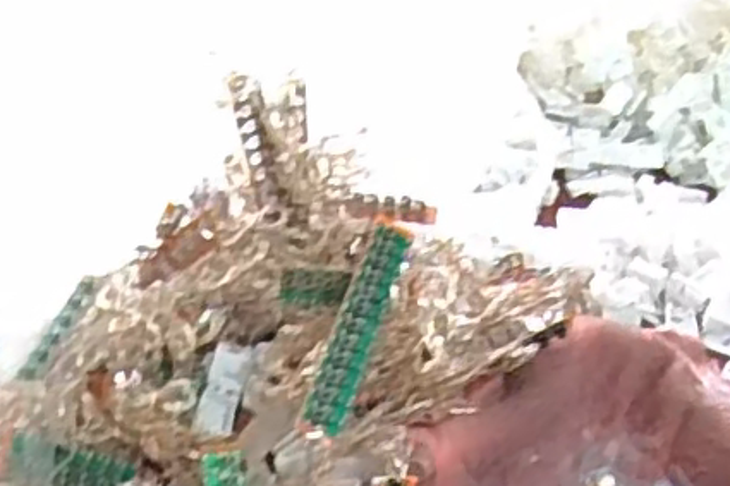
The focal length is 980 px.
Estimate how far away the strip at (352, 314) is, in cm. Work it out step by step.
Endpoints: (395, 221), (316, 437)
Actual span ≈ 11.0 cm
Span in the image = √((395 - 316)² + (437 - 221)²) = 230 px
Distance = focal length × actual span / span in the image = 980 × 11.0 / 230 = 46.9 cm
